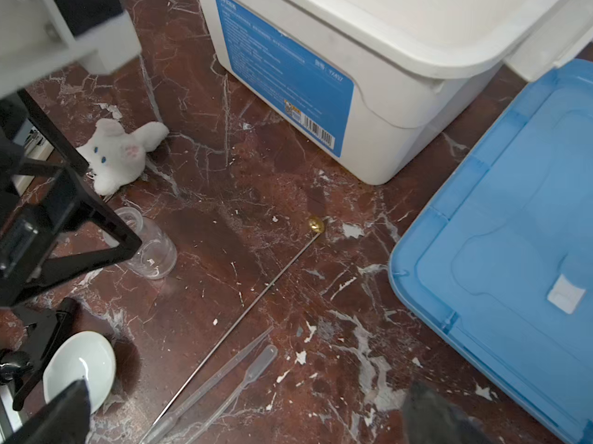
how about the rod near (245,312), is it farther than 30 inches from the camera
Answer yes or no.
No.
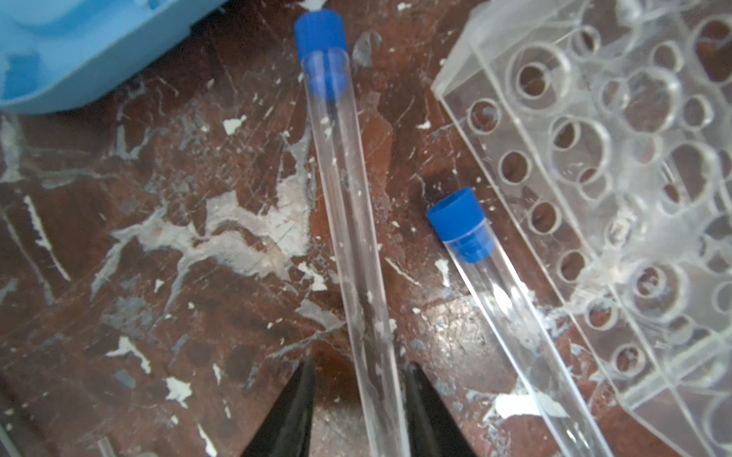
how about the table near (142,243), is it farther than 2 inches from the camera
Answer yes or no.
Yes.
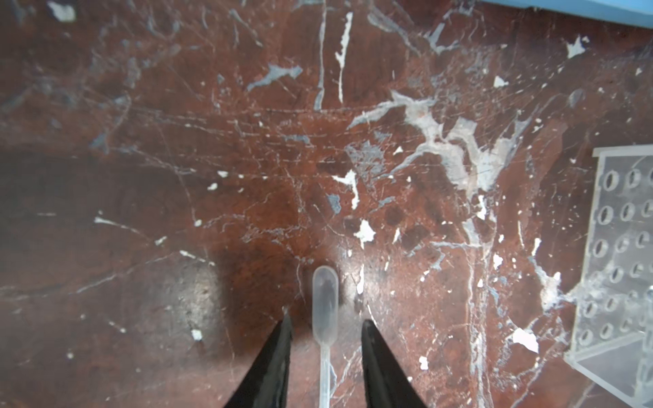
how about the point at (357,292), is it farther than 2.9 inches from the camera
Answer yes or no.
Yes.
